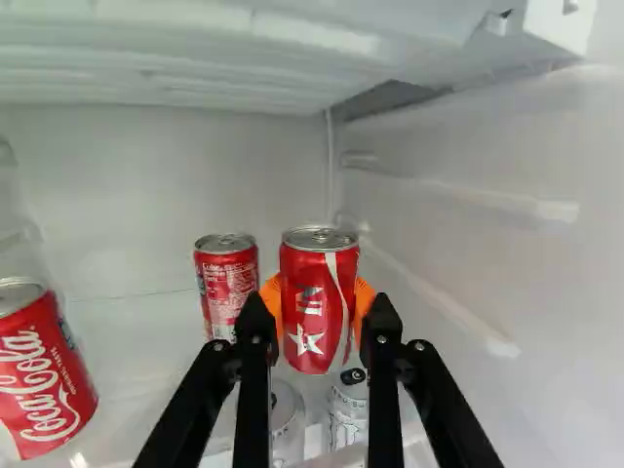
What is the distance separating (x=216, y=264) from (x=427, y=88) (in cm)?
22.3

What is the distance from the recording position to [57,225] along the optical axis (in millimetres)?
265

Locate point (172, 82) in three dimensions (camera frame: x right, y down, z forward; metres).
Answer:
(-0.103, -0.112, 0.156)

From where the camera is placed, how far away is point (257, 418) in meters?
0.089

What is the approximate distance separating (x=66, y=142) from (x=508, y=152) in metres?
0.413

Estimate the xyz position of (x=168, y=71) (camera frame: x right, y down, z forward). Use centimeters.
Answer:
(-9.2, -10.3, 13.4)

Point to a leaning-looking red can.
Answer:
[43,375]

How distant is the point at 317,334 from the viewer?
0.521 feet

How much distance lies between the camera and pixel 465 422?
0.087 m

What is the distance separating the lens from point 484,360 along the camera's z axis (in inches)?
6.12

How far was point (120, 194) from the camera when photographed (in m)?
0.279

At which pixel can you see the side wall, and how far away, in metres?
[487,224], 0.146 metres

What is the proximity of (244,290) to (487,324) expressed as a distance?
0.194 m

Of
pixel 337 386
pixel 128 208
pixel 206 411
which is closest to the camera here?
pixel 206 411

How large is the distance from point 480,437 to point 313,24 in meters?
0.159

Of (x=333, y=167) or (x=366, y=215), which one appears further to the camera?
(x=333, y=167)

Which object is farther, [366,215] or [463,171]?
[366,215]

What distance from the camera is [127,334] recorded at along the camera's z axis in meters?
0.311

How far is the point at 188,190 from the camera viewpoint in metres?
0.303

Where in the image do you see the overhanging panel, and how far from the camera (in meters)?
[184, 59], 0.115 meters
